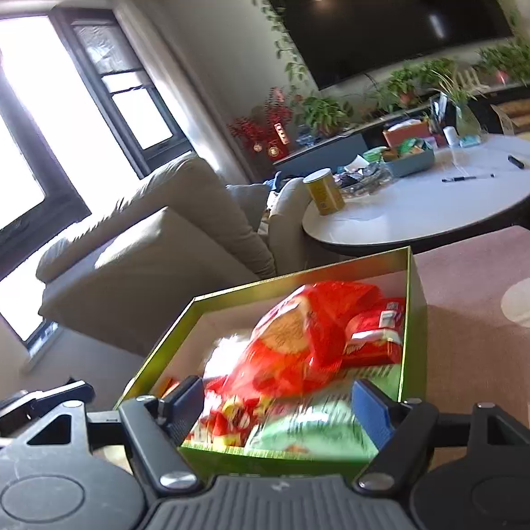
Which is closer to where the photo was taken from, the yellow canister @ (326, 193) or the box @ (212, 317)?
Closer: the box
Could you figure out which of the pink cloth and the red snack bag @ (374, 333) is farther away?
It would be the red snack bag.
